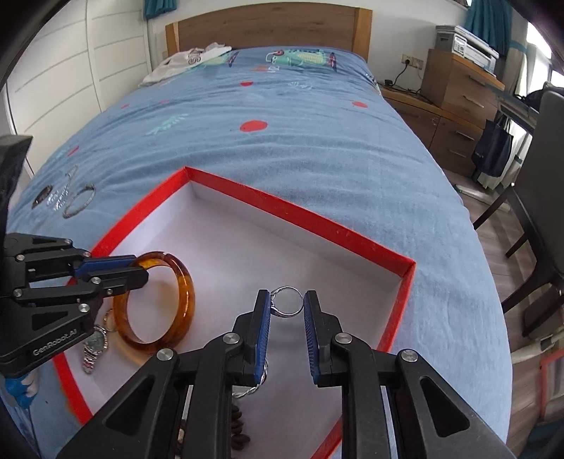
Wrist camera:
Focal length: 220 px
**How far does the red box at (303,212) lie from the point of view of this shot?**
Somewhere near 13.3 centimeters.

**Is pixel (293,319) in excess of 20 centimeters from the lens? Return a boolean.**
false

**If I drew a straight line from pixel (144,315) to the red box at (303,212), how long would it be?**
Around 13.4 centimeters, point to point.

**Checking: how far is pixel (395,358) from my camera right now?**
Close to 6.4 centimeters.

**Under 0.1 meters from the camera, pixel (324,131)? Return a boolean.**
false

